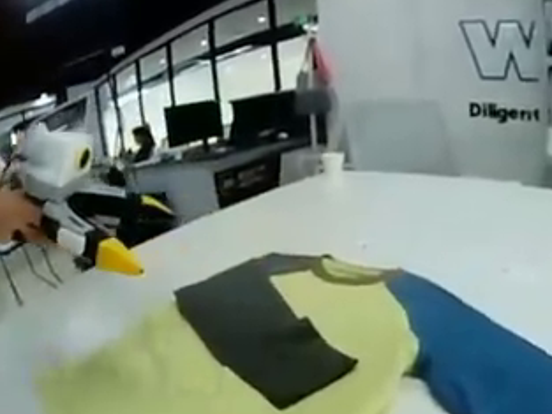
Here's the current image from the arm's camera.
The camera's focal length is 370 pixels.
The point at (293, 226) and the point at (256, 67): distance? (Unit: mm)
around 3763 mm
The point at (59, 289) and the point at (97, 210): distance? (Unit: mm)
around 337 mm
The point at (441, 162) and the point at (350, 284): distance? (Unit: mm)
around 1081 mm
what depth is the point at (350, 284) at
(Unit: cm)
around 46.8 cm
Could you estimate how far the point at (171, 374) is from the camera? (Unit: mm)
around 344 mm
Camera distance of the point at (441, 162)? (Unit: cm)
around 135.7 cm
